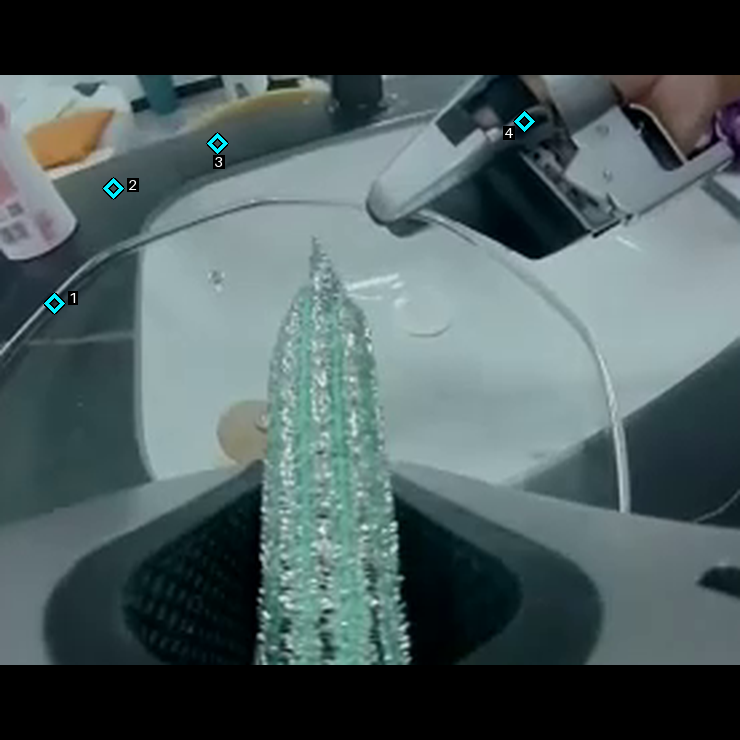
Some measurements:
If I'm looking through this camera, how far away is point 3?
12.8 inches
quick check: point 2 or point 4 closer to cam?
point 4
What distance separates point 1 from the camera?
9.0 inches
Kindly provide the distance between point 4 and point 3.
11.4 inches
